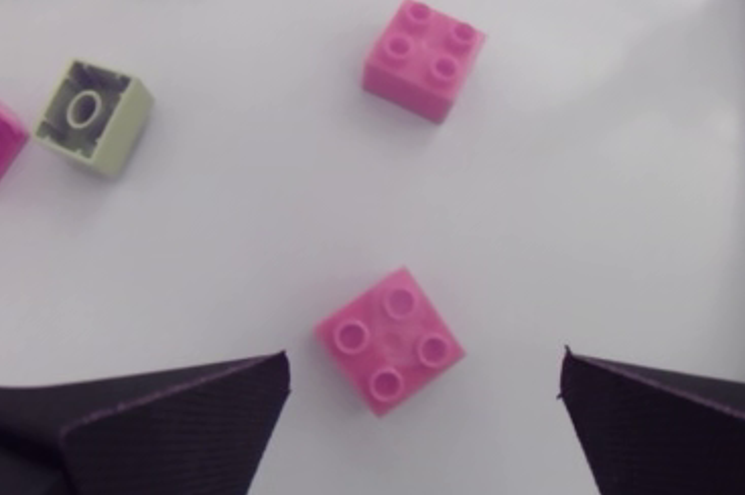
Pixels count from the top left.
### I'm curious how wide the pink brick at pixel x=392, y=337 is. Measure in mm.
31 millimeters

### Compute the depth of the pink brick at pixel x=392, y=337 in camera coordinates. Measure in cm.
12.5 centimeters

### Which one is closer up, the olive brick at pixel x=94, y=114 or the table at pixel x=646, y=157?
The olive brick

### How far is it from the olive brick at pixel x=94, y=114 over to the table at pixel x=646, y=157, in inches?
8.1 inches

